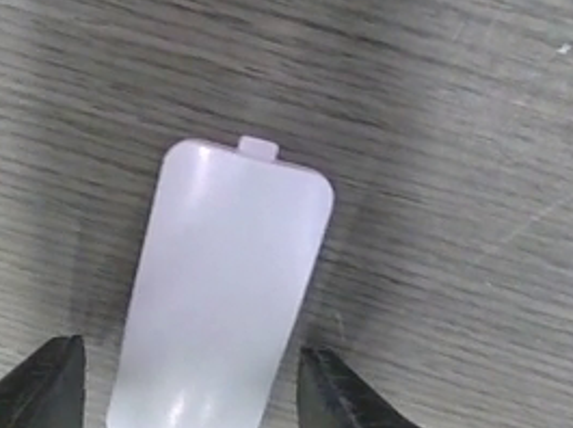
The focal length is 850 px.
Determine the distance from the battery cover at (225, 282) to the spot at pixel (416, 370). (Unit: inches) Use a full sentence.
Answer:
The real-world distance between the battery cover at (225, 282) and the spot at pixel (416, 370) is approximately 1.5 inches.
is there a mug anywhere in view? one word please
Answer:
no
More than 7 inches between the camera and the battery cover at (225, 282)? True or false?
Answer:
false
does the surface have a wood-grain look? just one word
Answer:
yes
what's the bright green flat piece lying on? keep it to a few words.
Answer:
it's pale pinkish-white, on a wood-grain surface
